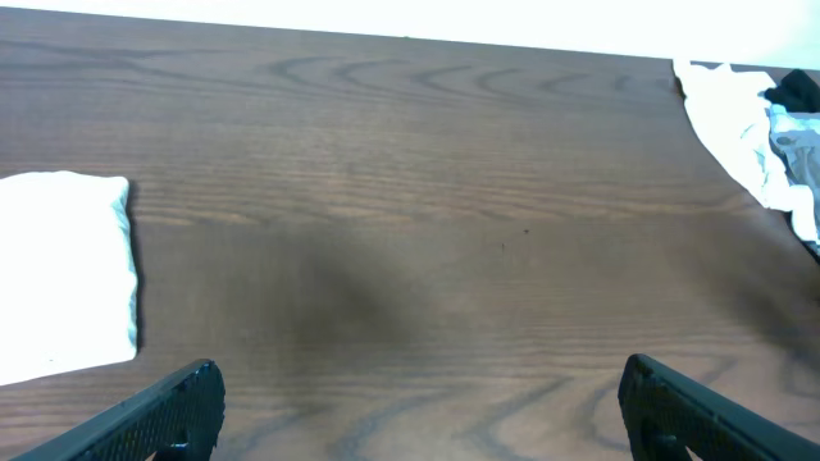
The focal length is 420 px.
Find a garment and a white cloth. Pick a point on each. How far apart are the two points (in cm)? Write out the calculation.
Garment: pixel (796, 95), depth ≈ 70.2 cm
White cloth: pixel (67, 263), depth ≈ 33.5 cm
Offset in the image plane ≈ 96.9 cm
Depth offset = 70.2 − 33.5 = 36.7 cm
Total distance = √(offset in the image plane² + depth offset²) = √(96.9² + 36.7²) = 103.6 cm
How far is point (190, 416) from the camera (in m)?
0.082
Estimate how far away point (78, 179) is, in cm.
36.4
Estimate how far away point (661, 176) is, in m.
0.567
